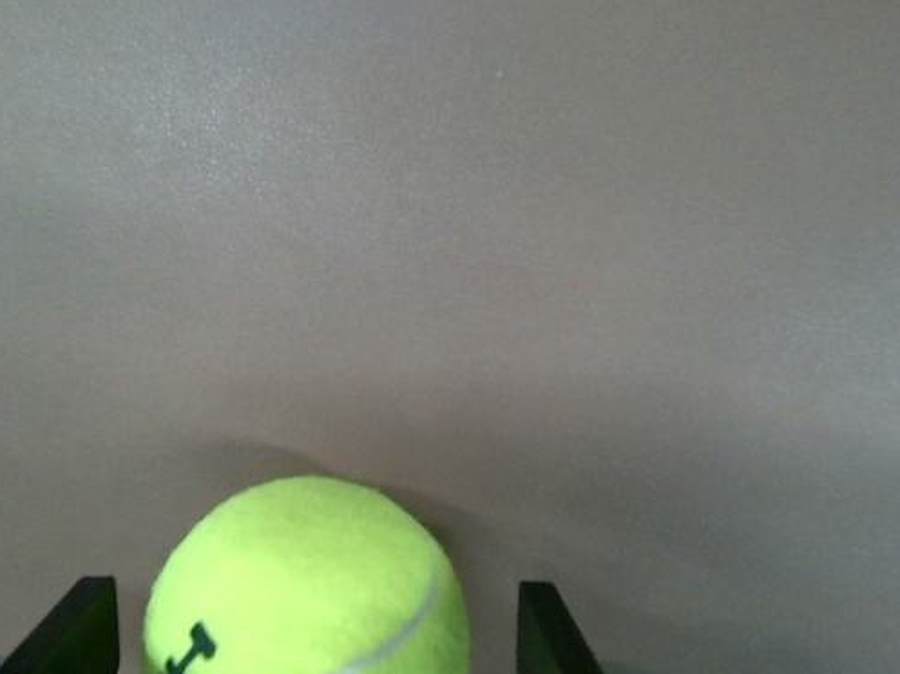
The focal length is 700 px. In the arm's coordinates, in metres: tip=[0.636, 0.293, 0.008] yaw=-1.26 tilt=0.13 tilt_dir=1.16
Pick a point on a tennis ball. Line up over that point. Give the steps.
Tennis ball: at (306, 638)
Where the gripper would land: (324, 598)
Gap right in the picture ≈ 0.003 m
Gap up in the picture ≈ 0.010 m (as if seen from straight overhead; perspective puts the point's pixel below the landing spot)
Picture right, in the arm's axes = (cos(yaw), sin(yaw)) = (cos(-1.26), sin(-1.26)) = (0.306, -0.952)
Picture up, in the arm's axes = (-sin(yaw), cos(yaw)) = (0.952, 0.306)
Move = gap right × picture right + gap up × picture up = 0.003 × (0.306, -0.952) + 0.010 × (0.952, 0.306) = (0.010, 0.000) m
Target = tip + move = (0.636, 0.293) + (0.010, 0.000) = (0.646, 0.293) m
Distance to move = √(0.010² + 0.000²) = 0.010 m
Already lined up (within 0.02 m)? 0.010 < 0.02, so yes
